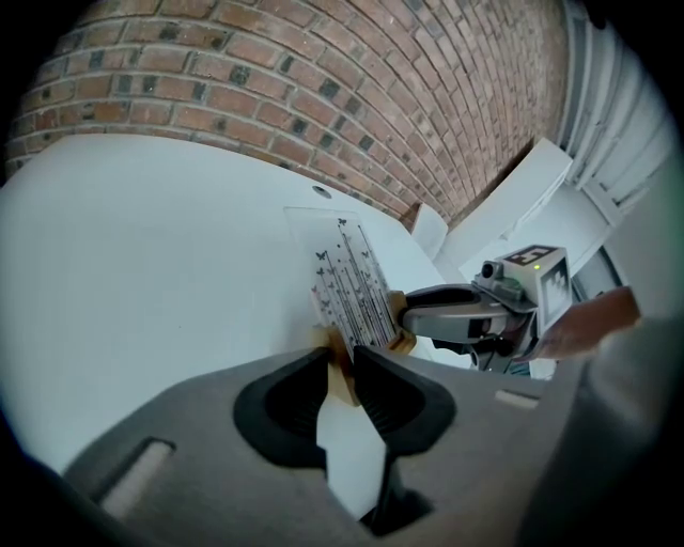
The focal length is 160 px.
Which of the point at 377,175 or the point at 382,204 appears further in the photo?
the point at 382,204

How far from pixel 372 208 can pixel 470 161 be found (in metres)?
0.615

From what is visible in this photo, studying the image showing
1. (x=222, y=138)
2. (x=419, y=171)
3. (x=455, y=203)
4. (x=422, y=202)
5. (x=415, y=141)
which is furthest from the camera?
(x=455, y=203)

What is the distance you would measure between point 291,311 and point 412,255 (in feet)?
1.539

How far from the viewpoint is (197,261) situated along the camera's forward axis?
0.127 m

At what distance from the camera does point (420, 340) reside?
255 mm

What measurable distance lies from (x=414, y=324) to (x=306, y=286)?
12.3 cm

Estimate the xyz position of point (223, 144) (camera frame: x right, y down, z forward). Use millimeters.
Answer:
(-277, -299, 273)

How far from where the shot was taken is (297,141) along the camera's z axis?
1.132ft

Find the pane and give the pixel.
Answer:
(352, 283)

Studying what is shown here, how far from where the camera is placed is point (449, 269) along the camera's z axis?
39.82 inches

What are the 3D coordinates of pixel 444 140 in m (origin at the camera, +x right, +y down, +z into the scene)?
(0.398, -0.505, 0.460)

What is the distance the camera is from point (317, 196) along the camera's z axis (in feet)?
1.239

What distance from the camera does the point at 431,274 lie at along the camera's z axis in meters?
0.527

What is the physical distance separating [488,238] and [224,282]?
4.218 feet

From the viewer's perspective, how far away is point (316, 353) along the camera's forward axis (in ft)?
0.335

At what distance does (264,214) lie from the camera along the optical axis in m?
0.224

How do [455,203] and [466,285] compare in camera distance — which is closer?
[466,285]
